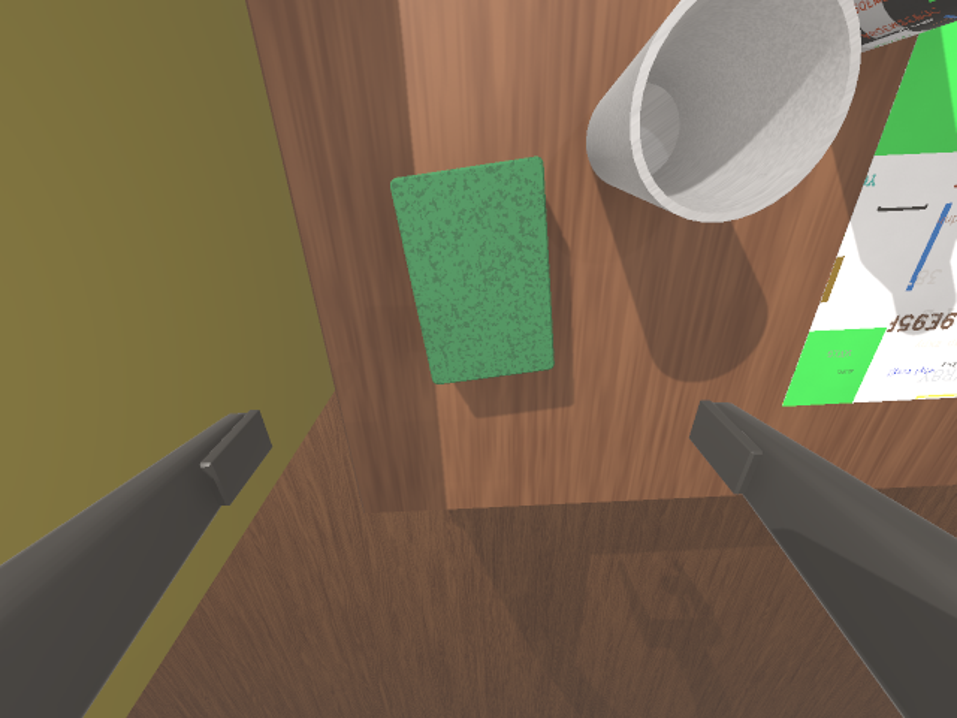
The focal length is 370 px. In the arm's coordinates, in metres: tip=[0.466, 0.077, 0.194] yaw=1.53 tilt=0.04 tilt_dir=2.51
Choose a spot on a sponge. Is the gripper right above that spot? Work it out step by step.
Sponge: pixel (479, 268)
Going straight down, the gripper lands at: (472, 298)
Gap right in the picture ~ 0.003 m
Gap up in the picture ~ 0.015 m
Picture right, in the arm's axes = (cos(yaw), sin(yaw)) = (cos(1.53), sin(1.53)) = (0.041, 0.999)
Picture up, in the arm's axes = (-sin(yaw), cos(yaw)) = (-0.999, 0.041)
Move = gap right * picture right + gap up * picture up = 0.003 * (0.041, 0.999) + 0.015 * (-0.999, 0.041) = (-0.015, 0.004) m
Goal = tip + move = (0.466, 0.077) + (-0.015, 0.004) = (0.451, 0.081) m
Length of the move = sqrt((-0.015)**2 + 0.004**2) = 0.016 m
Lined up (within 0.02 m)? 0.016 < 0.02, so yes
